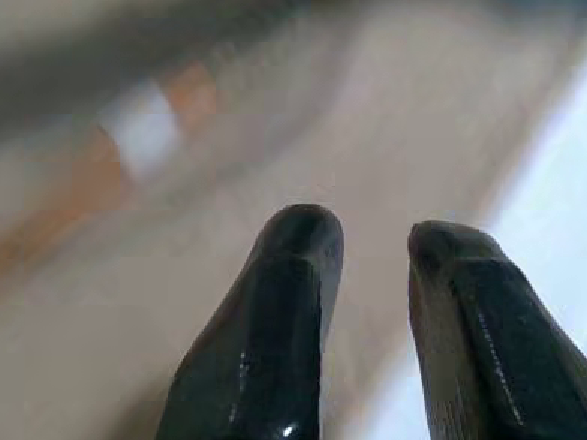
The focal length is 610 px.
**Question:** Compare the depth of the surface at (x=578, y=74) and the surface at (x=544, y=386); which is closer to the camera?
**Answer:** surface at (x=544, y=386)

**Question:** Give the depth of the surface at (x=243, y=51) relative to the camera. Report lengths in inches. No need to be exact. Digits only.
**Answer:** 8

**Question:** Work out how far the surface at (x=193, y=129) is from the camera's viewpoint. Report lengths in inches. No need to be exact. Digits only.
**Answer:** 7

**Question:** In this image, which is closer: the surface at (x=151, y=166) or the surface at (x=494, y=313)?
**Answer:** surface at (x=494, y=313)

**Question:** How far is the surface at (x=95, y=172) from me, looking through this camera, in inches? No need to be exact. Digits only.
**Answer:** 7

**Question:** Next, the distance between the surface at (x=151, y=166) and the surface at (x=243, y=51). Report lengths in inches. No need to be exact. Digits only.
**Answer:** 2

